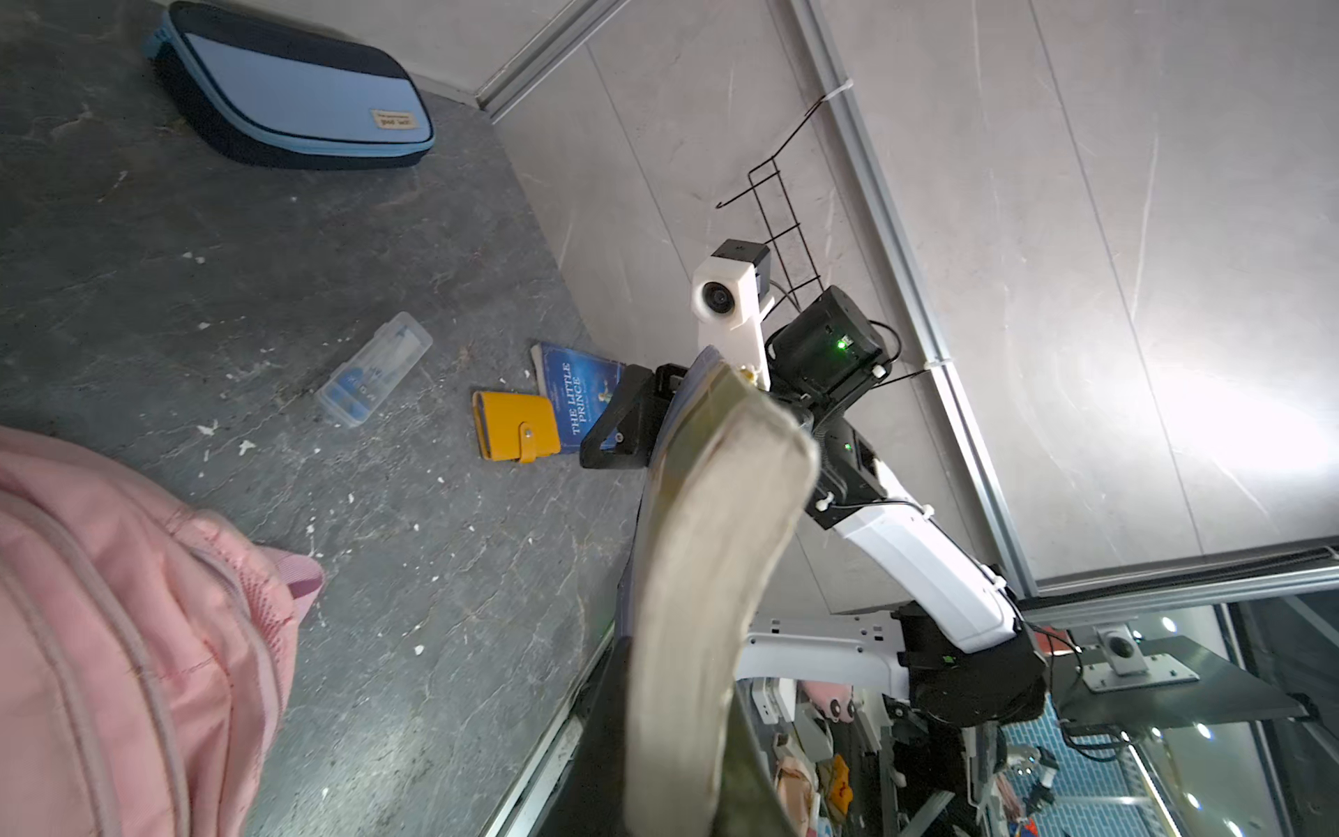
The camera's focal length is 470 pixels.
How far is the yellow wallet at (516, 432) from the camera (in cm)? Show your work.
Physical size ≈ 7.6 cm
Edges: (516, 393), (516, 459)
Size in the image = 459 − 393 = 66 px
Distance = focal length × physical size / size in the image = 470 × 7.6 / 66 = 54.1 cm
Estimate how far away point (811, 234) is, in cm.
68.3
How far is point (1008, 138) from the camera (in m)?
0.577
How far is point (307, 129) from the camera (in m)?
0.427
